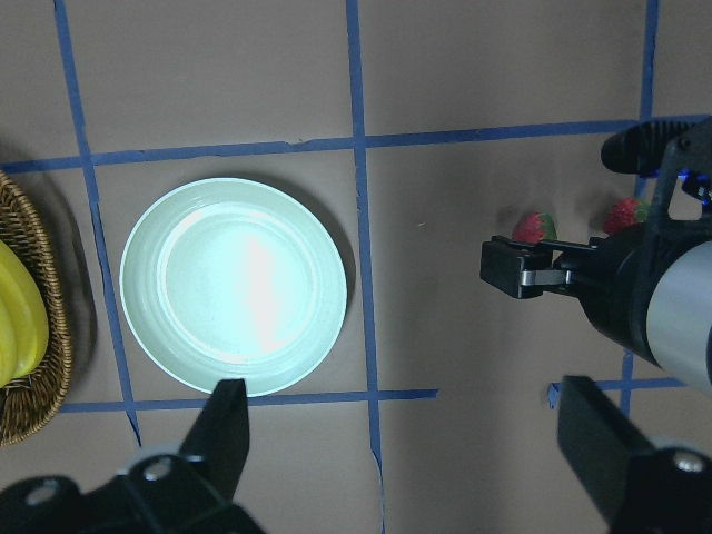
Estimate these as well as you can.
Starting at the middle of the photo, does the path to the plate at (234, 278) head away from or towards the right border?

away from

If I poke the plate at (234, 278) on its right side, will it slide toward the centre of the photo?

no

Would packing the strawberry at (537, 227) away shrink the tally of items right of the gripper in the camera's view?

yes

